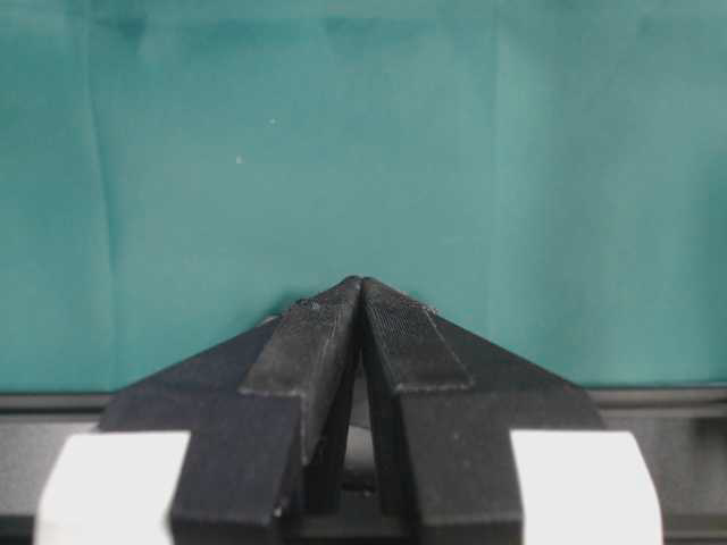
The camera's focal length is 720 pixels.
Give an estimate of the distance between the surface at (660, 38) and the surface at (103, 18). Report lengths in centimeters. 25.8 cm
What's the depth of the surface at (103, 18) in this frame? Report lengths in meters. 0.330 m
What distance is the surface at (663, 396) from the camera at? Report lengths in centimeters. 37.3 cm
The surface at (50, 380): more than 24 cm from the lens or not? Yes
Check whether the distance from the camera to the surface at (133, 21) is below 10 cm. No
